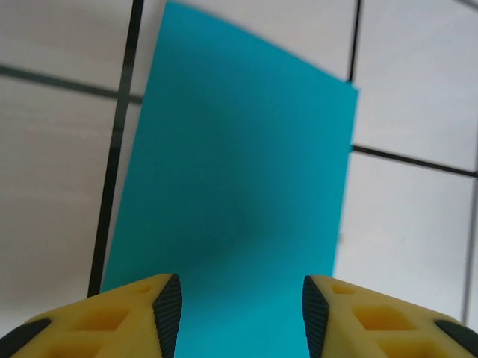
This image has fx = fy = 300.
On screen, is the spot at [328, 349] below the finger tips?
yes

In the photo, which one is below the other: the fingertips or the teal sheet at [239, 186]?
the fingertips

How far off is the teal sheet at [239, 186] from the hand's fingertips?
0.043 metres

